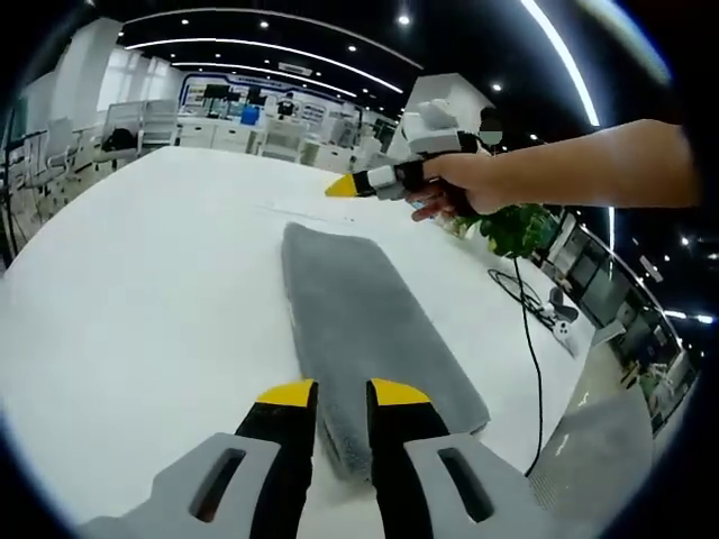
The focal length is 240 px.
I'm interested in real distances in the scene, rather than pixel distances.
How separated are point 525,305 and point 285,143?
8.513 feet

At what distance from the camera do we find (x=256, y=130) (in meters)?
2.134

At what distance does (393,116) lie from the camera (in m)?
5.142

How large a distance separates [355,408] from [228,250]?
0.263 m

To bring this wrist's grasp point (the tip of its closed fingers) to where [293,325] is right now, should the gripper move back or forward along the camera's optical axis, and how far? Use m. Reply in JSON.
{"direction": "forward", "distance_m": 0.116}

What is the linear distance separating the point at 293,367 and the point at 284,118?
130.10 inches

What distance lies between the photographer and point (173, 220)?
1.012 feet

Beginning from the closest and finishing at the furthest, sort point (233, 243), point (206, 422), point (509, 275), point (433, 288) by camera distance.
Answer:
point (206, 422)
point (233, 243)
point (433, 288)
point (509, 275)

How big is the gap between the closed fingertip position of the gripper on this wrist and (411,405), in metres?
0.049

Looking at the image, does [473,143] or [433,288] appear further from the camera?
[433,288]

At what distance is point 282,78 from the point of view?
4416mm

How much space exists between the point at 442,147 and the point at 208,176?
57.3 cm

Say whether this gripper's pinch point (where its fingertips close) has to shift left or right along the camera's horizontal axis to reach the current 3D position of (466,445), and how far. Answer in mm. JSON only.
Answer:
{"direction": "right", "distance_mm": 38}

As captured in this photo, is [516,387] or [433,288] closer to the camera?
[516,387]

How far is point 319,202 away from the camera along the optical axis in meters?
0.609

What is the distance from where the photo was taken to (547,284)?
107.4 centimetres

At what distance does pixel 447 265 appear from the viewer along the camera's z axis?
1.898 ft

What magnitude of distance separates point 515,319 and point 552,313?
0.970ft

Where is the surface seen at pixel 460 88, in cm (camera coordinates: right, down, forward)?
(155.7, -267.6, 238.6)

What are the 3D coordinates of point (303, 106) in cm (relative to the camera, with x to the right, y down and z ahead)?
(-125.2, -436.9, 500.9)

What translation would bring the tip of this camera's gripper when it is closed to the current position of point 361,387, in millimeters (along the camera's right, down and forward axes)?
(11, 51, 72)

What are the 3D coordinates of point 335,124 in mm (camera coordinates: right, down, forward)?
(-250, -2255, 3082)

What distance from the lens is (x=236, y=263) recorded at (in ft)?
0.956

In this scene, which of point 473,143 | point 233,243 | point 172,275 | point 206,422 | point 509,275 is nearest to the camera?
point 206,422

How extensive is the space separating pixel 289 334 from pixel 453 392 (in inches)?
7.29

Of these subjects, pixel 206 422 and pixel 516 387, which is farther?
pixel 516 387

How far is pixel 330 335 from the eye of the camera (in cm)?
23.9
